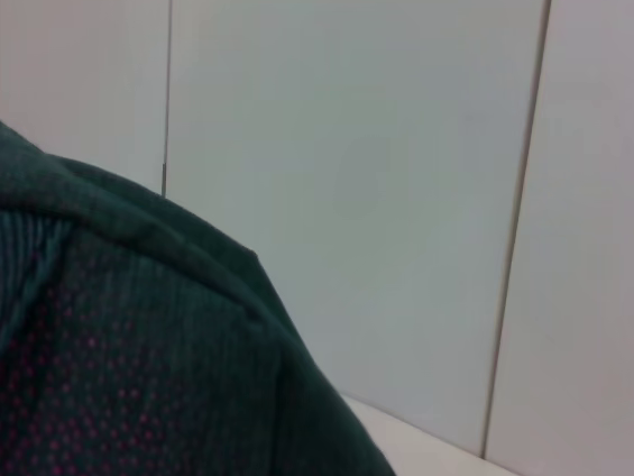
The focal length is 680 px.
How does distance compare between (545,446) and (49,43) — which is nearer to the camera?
(545,446)

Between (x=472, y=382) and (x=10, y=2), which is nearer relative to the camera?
(x=472, y=382)

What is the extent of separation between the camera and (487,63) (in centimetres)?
34.2

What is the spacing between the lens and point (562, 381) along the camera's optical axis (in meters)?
0.34

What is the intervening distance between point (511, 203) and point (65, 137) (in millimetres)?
476

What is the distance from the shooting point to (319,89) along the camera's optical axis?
0.42 metres

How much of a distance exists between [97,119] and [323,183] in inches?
11.48

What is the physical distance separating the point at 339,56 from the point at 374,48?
26mm

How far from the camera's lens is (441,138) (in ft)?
1.20

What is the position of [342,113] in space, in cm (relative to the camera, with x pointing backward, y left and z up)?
(-41.0, -1.6, 7.5)

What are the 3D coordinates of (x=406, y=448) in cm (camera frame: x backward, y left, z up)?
(-39.4, -5.2, -12.1)

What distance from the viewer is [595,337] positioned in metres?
0.33

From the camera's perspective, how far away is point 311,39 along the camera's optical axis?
16.51 inches

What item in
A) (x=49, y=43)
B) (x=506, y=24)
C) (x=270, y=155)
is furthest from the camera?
(x=49, y=43)

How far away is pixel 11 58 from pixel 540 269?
2.043 feet

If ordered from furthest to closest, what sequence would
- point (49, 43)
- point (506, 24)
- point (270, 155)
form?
1. point (49, 43)
2. point (270, 155)
3. point (506, 24)

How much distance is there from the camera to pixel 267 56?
0.45 metres

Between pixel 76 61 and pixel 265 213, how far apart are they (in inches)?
11.49

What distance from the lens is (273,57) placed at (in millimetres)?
445

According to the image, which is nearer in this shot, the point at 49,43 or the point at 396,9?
the point at 396,9

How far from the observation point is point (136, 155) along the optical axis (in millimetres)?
583

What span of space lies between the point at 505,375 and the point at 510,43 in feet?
0.56

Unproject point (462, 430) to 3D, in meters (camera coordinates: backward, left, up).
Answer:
(-0.392, -0.084, -0.110)
